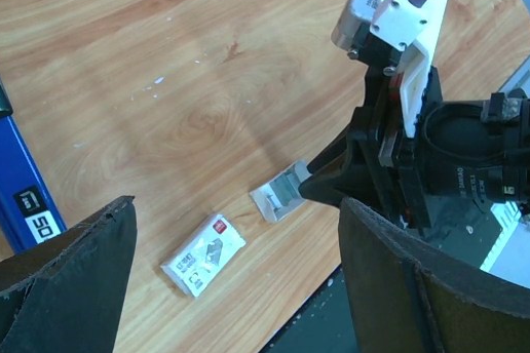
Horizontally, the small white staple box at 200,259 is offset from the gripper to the left.
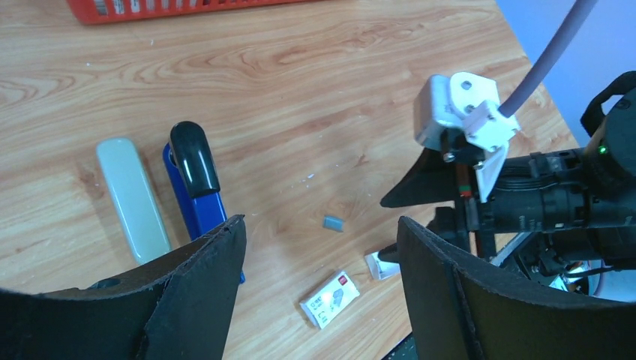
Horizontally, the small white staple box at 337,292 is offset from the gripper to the right.
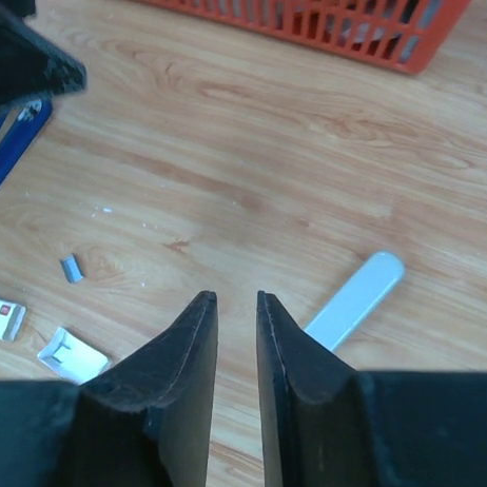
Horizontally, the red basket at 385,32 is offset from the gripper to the right.
